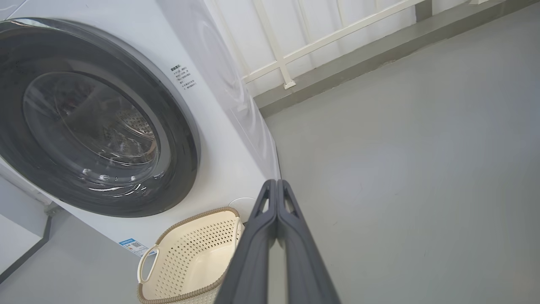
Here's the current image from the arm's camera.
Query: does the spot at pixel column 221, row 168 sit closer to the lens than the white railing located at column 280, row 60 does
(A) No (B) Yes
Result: (B)
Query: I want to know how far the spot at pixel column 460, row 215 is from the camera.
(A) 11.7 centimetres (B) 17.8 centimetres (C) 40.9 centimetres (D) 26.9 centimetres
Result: (C)
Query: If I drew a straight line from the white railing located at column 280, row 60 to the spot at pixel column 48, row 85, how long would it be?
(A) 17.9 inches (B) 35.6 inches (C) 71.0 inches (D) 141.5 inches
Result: (B)
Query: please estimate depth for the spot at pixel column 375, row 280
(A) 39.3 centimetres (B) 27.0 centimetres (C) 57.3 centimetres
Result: (A)
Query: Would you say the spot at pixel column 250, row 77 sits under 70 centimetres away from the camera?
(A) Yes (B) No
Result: (B)
